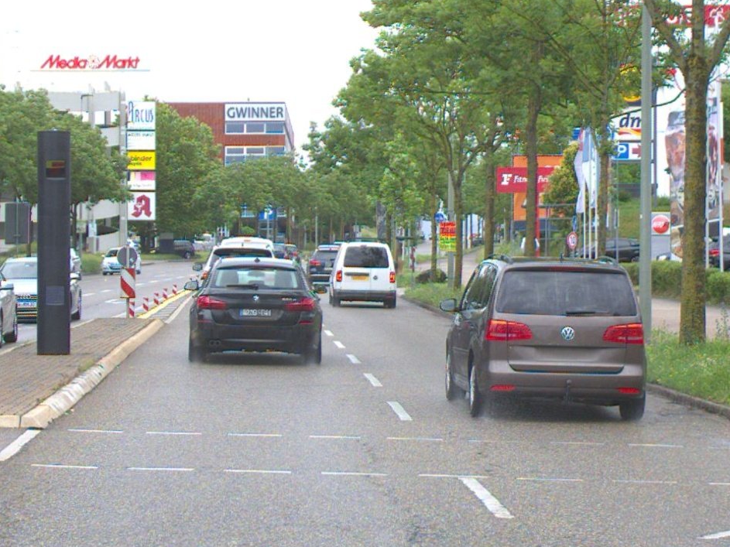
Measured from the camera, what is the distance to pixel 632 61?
46196 mm

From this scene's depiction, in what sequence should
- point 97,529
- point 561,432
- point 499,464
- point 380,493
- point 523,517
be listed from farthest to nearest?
point 561,432
point 499,464
point 380,493
point 523,517
point 97,529

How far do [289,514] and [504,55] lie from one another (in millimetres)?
38164

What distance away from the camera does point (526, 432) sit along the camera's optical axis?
24130mm

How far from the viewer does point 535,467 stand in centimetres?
2028

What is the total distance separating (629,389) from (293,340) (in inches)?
426

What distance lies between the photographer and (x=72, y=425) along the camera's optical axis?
23401 mm

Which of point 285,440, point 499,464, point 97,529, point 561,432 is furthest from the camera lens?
point 561,432

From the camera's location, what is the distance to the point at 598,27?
147ft

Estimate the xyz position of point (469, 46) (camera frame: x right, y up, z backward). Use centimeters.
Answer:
(214, 462, -5433)

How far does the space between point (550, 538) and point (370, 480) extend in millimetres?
3659

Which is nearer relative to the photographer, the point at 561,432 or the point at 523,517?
the point at 523,517

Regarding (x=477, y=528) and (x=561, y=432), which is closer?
(x=477, y=528)

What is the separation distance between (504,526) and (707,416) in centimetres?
1204

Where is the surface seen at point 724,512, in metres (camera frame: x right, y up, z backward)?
(2.27, -1.50, -16.77)

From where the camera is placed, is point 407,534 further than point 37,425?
No

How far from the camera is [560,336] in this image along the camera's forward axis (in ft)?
82.7

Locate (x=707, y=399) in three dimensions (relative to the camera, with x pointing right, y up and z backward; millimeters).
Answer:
(3777, -1381, -29321)

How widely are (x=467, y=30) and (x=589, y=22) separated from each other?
2.74 metres

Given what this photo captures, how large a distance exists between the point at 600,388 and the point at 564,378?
1.16 ft

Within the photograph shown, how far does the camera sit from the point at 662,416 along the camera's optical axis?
84.8 ft

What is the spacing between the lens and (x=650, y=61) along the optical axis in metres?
46.8

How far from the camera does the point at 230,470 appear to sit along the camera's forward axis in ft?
62.6
